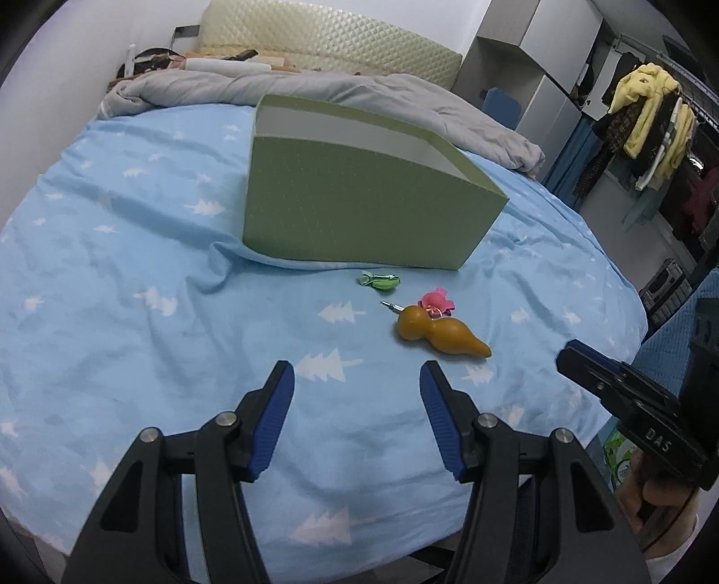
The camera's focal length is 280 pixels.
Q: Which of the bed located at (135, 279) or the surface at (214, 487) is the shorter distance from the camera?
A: the surface at (214, 487)
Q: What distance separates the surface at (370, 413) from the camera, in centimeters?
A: 16.7 cm
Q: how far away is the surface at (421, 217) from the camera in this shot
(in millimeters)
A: 234 mm
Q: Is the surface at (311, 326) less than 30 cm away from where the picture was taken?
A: yes
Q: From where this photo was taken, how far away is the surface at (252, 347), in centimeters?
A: 17.7 cm
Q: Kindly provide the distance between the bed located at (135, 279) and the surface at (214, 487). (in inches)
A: 7.7 in
